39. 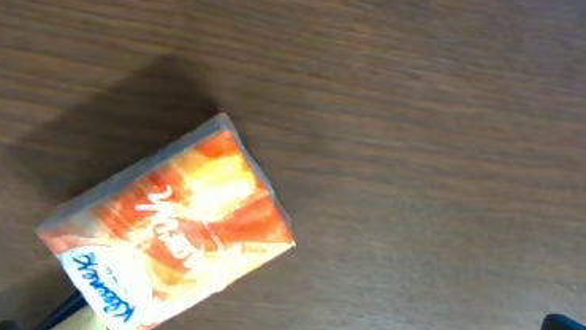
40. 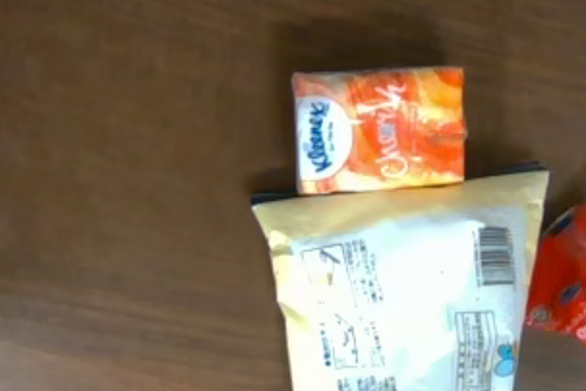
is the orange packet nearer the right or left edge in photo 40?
Right.
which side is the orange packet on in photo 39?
Left.
